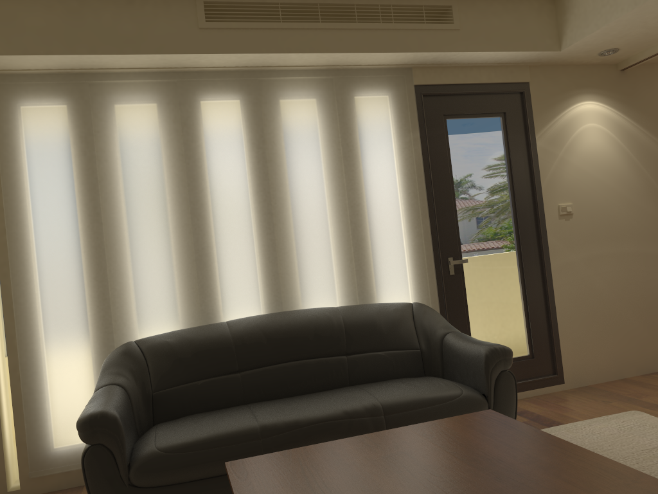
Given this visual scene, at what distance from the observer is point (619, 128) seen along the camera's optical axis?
4779 millimetres

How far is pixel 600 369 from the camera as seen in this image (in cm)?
461

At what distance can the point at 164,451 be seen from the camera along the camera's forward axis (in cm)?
271

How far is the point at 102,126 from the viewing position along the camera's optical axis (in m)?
3.67

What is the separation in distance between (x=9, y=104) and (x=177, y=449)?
238 cm

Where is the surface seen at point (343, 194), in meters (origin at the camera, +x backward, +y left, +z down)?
(-4.08, -0.10, -0.38)

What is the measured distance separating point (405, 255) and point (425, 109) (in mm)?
1131

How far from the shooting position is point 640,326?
4737 millimetres

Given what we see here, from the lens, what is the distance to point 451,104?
4397mm

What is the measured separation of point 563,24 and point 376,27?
4.84 ft

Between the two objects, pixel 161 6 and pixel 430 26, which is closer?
pixel 161 6

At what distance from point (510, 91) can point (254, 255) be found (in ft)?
7.94

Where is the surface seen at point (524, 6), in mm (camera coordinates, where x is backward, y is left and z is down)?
(-4236, -1450, -1784)

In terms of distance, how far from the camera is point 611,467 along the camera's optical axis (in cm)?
180

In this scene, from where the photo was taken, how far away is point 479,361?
323cm

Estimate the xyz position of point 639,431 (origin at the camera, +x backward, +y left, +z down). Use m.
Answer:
(-3.42, -1.86, 1.11)

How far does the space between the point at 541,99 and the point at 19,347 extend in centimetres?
417

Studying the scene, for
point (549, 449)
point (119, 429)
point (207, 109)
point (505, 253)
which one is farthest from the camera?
point (505, 253)

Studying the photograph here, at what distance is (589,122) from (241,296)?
125 inches

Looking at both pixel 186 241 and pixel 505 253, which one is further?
pixel 505 253

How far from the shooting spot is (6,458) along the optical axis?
3.47 metres

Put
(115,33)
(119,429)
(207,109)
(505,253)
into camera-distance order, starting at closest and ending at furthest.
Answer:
1. (119,429)
2. (115,33)
3. (207,109)
4. (505,253)

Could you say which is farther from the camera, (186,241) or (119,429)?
(186,241)
